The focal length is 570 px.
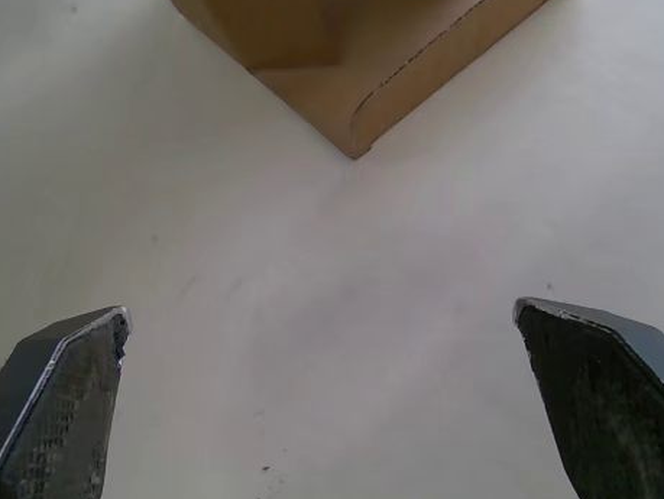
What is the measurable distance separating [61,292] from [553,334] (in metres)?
0.16

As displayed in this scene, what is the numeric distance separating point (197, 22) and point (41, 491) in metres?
0.21

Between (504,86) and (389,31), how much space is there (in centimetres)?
4.9

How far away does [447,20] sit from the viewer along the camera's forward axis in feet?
0.64

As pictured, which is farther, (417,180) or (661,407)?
(417,180)

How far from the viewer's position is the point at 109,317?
3.37 inches

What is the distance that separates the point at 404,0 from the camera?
206mm

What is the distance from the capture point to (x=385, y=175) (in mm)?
171

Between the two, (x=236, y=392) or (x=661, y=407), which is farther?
(x=236, y=392)

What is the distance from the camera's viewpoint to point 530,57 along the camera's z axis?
0.17m

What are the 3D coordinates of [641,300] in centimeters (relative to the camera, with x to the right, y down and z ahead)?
(6.8, 1.1, 12.9)

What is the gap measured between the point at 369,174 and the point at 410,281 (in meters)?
0.04

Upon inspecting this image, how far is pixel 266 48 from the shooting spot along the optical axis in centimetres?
20.5

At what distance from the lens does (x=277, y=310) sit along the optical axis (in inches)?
6.25

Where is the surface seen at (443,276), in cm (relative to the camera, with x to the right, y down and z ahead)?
(2.8, 0.7, 14.8)

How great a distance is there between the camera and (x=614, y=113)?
0.514ft

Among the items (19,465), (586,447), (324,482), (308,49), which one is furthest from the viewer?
(308,49)

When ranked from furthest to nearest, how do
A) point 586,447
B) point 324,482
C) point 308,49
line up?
point 308,49
point 324,482
point 586,447

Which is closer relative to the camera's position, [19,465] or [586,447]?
[19,465]

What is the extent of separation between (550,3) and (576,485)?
0.498 feet

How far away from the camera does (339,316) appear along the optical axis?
0.498 ft

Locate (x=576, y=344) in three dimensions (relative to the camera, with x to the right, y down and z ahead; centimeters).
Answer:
(3.6, 1.4, 8.6)

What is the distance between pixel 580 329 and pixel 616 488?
22 millimetres
